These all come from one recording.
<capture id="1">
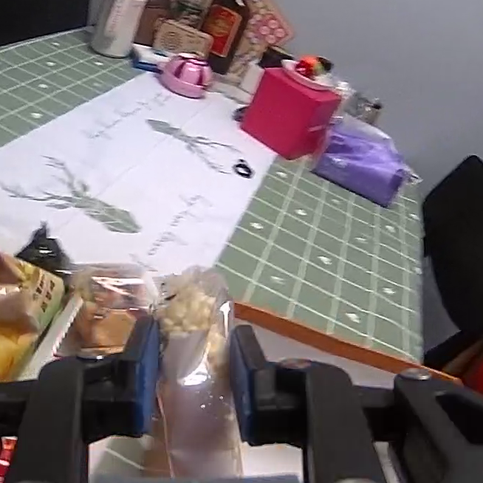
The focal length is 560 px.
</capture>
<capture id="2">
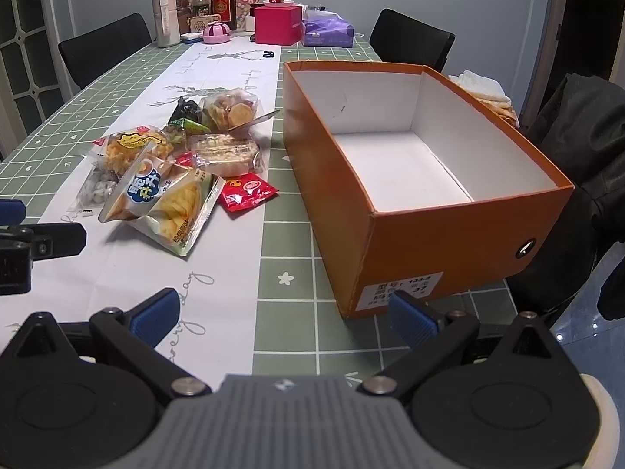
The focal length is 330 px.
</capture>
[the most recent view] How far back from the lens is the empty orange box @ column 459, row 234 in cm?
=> 20.3 cm.
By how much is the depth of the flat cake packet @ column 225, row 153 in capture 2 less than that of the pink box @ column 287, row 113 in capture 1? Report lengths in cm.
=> 53.5 cm.
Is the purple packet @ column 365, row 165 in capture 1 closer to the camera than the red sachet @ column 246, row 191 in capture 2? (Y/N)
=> N.
